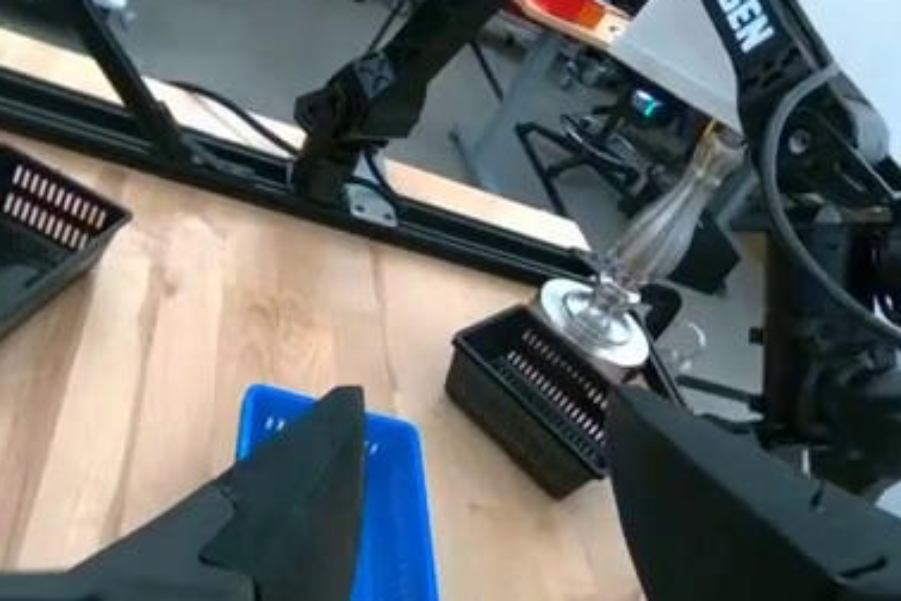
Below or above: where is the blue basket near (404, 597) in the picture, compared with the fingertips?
below
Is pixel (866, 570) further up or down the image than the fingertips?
down
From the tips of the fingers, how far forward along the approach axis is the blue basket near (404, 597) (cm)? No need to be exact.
24cm
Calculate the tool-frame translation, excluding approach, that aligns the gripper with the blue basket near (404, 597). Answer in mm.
15mm left and 254mm down
